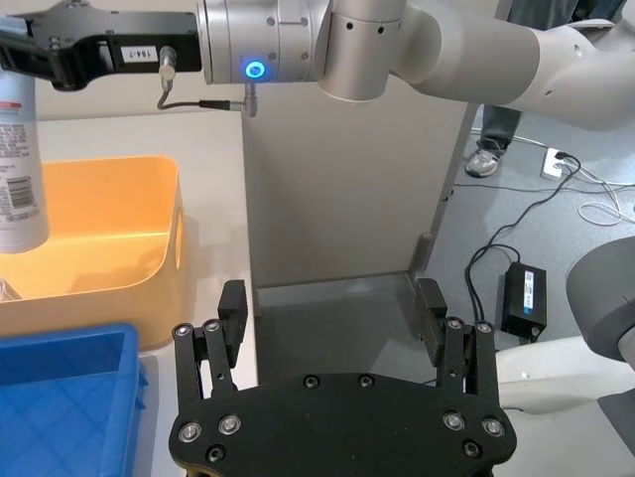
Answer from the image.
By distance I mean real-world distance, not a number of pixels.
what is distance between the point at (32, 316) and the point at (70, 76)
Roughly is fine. About 8 inches
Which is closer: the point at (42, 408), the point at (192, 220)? The point at (42, 408)
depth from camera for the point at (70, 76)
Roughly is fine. About 8 inches
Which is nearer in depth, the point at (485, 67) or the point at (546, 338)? The point at (485, 67)
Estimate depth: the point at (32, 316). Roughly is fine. About 13 inches
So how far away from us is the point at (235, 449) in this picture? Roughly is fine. About 4 inches
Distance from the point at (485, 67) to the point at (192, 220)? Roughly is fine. About 16 inches
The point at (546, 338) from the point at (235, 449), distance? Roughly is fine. About 53 inches
